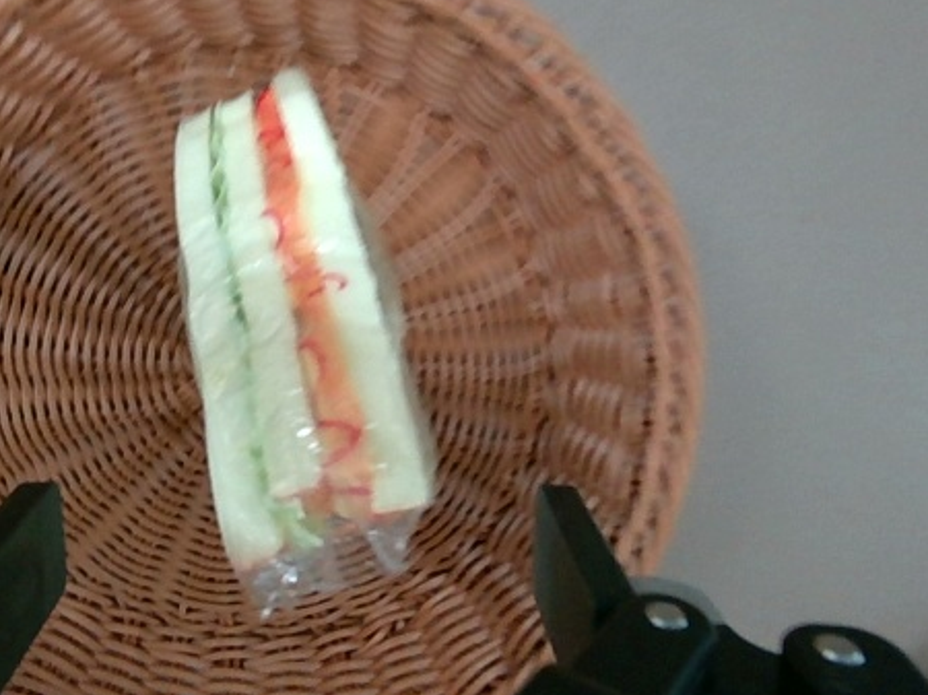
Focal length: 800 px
Input: Sideways and up-down adjustment to point the claw at the sandwich at (291, 337)? In centimetres, please.
Output: left 0.6 centimeters, up 2.3 centimeters
Input: How far in the gripper's pointing direction does the sandwich at (291, 337) lie beyond the fingertips? In centimetres, please.
Output: 3.9 centimeters
